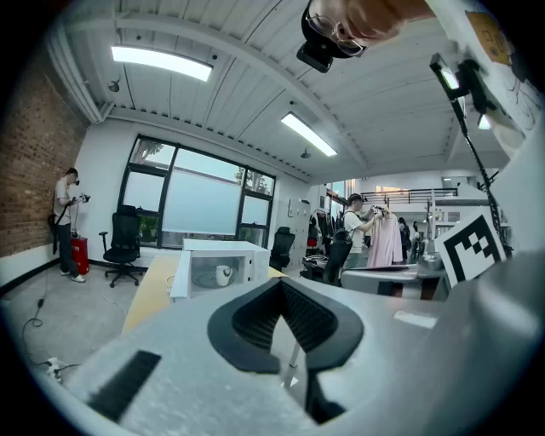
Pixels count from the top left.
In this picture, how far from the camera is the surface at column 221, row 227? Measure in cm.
Approximately 275.5 centimeters
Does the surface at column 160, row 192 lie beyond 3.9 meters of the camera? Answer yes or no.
No
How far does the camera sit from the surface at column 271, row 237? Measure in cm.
Approximately 331.7 centimeters
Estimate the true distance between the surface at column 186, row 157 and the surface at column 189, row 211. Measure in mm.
Approximately 1162 millimeters
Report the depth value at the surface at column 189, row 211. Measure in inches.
Approximately 93.3 inches
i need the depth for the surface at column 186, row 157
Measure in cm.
Approximately 230.1 centimeters
